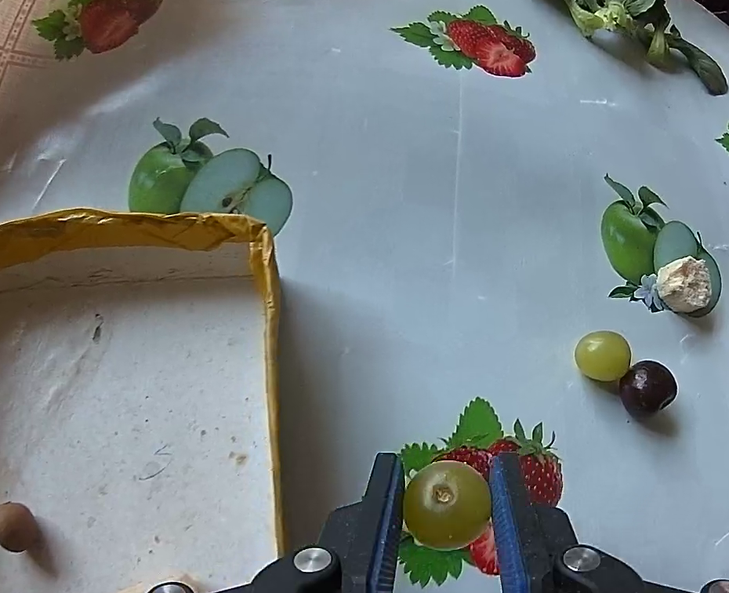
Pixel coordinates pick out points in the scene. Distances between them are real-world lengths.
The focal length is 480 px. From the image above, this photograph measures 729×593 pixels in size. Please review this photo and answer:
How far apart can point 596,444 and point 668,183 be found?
0.587 feet

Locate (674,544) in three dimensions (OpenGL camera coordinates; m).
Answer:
(0.139, -0.113, -0.165)

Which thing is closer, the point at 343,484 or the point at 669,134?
the point at 343,484

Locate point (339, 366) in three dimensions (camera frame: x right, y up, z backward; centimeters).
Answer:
(-1.1, -2.9, -20.4)

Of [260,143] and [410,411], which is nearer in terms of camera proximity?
[410,411]

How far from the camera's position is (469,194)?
9.37 inches

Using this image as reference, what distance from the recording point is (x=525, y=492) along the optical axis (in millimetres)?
94

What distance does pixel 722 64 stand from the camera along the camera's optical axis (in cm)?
33.0

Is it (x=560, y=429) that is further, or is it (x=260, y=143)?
(x=260, y=143)

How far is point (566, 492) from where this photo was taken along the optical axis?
0.181m

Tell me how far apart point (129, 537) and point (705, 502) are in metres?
0.262

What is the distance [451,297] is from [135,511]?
16.8cm

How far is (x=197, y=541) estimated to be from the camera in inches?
6.43

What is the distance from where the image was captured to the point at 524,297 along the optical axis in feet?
0.728

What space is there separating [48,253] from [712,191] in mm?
396

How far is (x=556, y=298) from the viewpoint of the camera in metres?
0.223

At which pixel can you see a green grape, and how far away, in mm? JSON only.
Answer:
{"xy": [446, 505], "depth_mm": 108}

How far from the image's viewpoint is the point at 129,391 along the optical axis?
0.625ft

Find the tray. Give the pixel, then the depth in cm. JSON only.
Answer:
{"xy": [270, 300], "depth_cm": 17.4}
